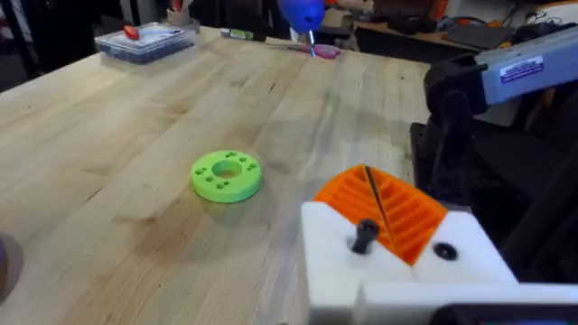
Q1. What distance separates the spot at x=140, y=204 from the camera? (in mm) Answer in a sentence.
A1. The camera sees the spot at x=140, y=204 at a depth of 379 mm.

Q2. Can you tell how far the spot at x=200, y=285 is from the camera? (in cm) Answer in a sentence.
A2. Measured from the camera, the spot at x=200, y=285 is 30.3 cm away.

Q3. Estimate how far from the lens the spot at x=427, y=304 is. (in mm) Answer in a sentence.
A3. The camera is separated from the spot at x=427, y=304 by 85 mm.

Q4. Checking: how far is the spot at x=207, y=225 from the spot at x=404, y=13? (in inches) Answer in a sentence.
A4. The spot at x=404, y=13 lies at a distance from the spot at x=207, y=225 of about 69.0 in.

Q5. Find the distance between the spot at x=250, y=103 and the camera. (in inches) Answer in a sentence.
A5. The spot at x=250, y=103 sits 24.1 in from the camera.

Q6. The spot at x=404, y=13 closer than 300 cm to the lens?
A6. Yes

